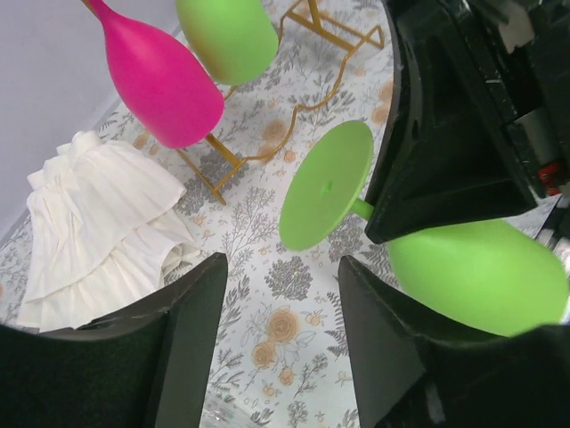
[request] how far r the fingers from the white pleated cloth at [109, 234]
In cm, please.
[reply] The fingertips are 42.7 cm from the white pleated cloth.
